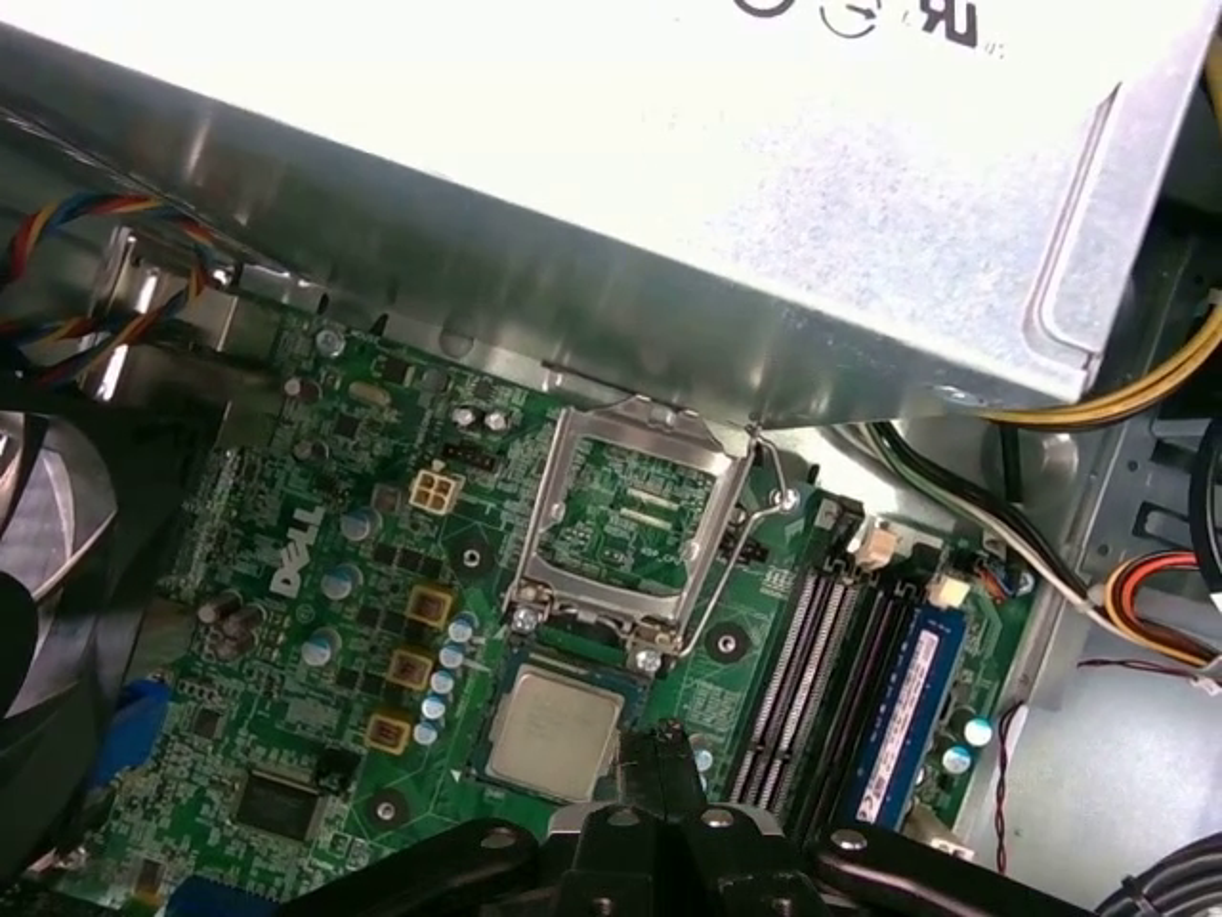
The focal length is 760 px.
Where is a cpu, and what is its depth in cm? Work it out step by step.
Pixel: (556, 730)
Opposite edges: (535, 792), (574, 678)
Span in the image = √((574 − 535)² + (792 − 678)²) = 120 px
Actual span ≈ 3.4 cm
Depth = focal length × actual span / span in the image = 760 × 3.4 / 120 = 21.5 cm
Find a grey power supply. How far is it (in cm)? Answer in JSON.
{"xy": [669, 191], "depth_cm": 6.8}
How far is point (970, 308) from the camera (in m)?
0.07
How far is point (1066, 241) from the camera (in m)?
0.07
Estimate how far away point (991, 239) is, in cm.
6.9
